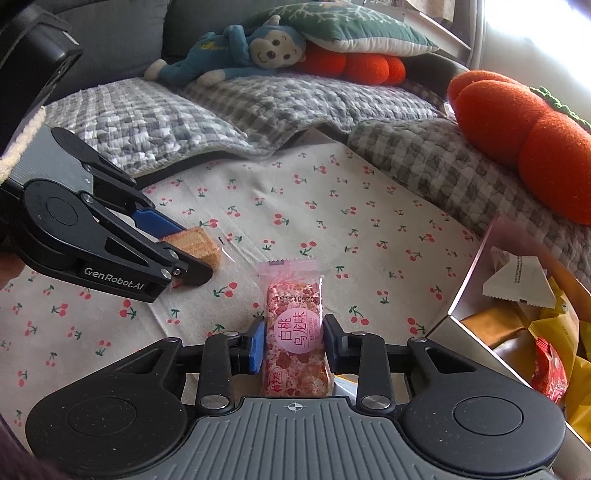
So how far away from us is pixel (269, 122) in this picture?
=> 32.8 centimeters
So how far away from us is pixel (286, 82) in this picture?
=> 38.2 centimeters
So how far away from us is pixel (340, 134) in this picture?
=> 38.9 centimeters
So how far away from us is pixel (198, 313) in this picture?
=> 18.1 centimeters
